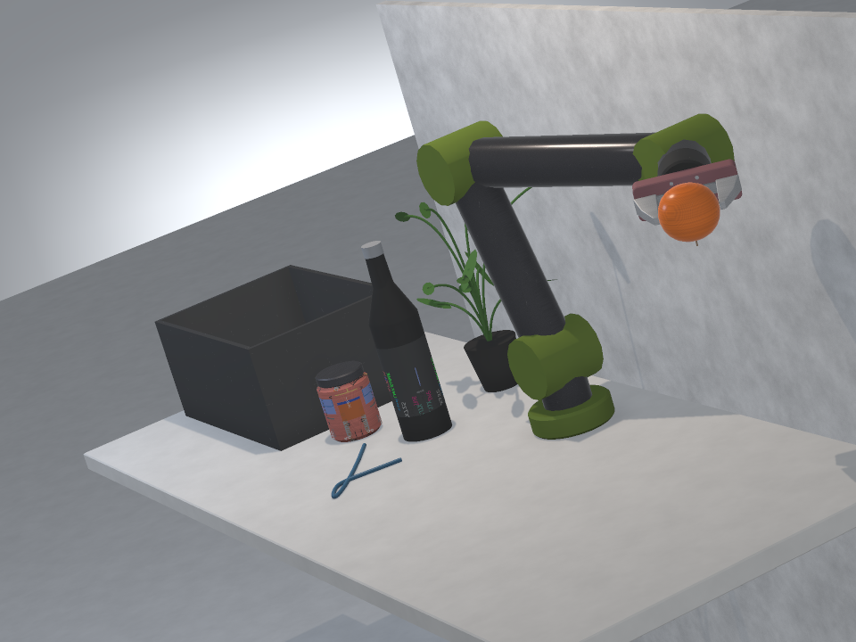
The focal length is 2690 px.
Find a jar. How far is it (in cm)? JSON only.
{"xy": [348, 401], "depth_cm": 406.5}
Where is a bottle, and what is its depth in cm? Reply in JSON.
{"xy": [404, 354], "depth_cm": 395.7}
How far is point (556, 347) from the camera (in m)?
3.799
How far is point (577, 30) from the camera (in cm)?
402.4
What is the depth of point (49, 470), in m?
6.696
